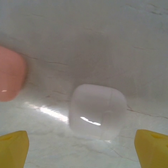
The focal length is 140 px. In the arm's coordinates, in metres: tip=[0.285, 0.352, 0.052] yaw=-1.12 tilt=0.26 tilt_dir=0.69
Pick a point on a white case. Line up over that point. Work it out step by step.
White case: pixel (97, 111)
Spot straight below the gripper: (83, 114)
Gap right in the image ≈ 0.012 m
Gap up in the image ≈ 0.004 m
Image right, in the arm's axes = (cos(yaw), sin(yaw)) = (cos(-1.12), sin(-1.12)) = (0.436, -0.900)
Image up, in the arm's axes = (-sin(yaw), cos(yaw)) = (0.900, 0.436)
Move = gap right · image right + gap up · image up = 0.012 · (0.436, -0.900) + 0.004 · (0.900, 0.436) = (0.009, -0.009) m
New position = tip + move = (0.285, 0.352) + (0.009, -0.009) = (0.294, 0.343) m
Distance to move = √(0.009² + (-0.009)²) = 0.013 m
Lined up before the move (within 0.02 m)? 0.013 < 0.02, so yes
